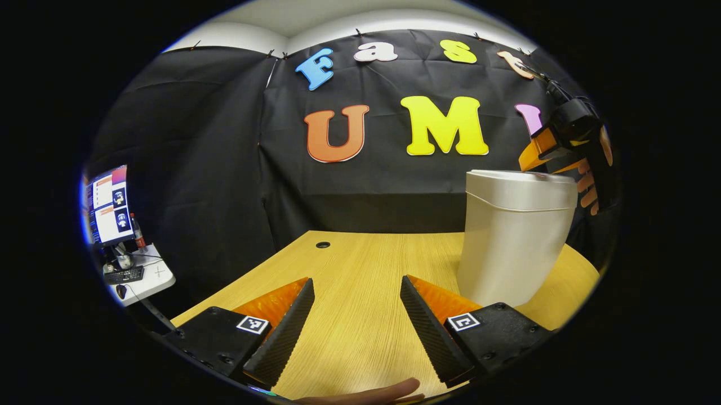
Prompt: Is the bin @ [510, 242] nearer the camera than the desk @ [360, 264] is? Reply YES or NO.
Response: YES.

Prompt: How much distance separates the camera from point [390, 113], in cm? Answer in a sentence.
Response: In camera coordinates, point [390, 113] has a depth of 60.4 cm.

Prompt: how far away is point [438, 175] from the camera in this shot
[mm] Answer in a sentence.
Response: Relative to the camera, point [438, 175] sits at a depth of 609 mm.

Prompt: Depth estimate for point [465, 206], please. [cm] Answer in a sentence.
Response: Along the camera's viewing axis, point [465, 206] is 60.4 cm out.

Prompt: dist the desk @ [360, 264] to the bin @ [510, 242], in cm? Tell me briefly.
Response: Straight-line distance, the desk @ [360, 264] to the bin @ [510, 242]: 37.0 cm.

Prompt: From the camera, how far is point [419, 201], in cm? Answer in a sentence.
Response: From where the picture was taken, point [419, 201] is about 64.3 cm away.

